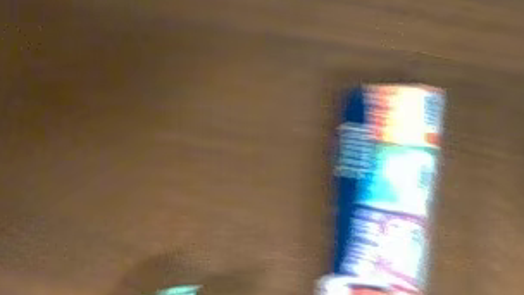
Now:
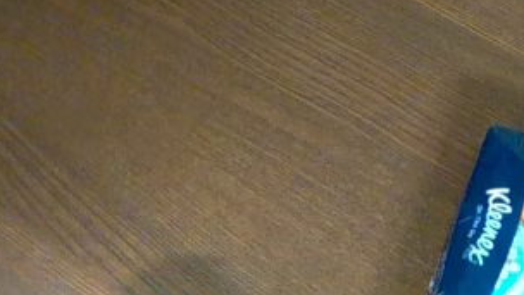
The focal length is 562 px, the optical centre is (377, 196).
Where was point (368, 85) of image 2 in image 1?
[259, 97]
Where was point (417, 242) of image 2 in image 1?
[323, 194]
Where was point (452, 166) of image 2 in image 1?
[335, 134]
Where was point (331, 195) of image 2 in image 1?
[251, 181]
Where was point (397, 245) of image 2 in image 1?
[308, 201]
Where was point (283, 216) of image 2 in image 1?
[218, 206]
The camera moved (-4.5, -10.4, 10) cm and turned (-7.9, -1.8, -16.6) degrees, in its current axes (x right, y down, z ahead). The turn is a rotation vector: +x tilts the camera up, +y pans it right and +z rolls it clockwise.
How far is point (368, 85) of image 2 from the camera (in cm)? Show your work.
In image 1: (259, 97)
Lens distortion: small
Without the rotation = (259, 97) rotated by (7.9, 1.8, 16.6) degrees = (319, -12)
Shift in y = -12 - 85 = -97 px
Pixels from centre = -12 - 196 = -208 px
Depth = (focal length · move down - pixels from centre · move ahead) / shift = (562 · (-10.4) - (-208) · 10) / (-97) = (-5844.8 - (-2080)) / (-97) = -3764.8 / (-97) = 38.8 cm
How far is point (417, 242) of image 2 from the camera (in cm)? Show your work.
In image 1: (323, 194)
Lens distortion: small
Without the rotation = (323, 194) rotated by (7.9, 1.8, 16.6) degrees = (354, 104)
Shift in y = 104 - 242 = -138 px
Pixels from centre = 104 - 196 = -92 px
Depth = (focal length · move down - pixels from centre · move ahead) / shift = (562 · (-10.4) - (-92) · 10) / (-138) = (-5844.8 - (-920)) / (-138) = -4924.8 / (-138) = 35.7 cm
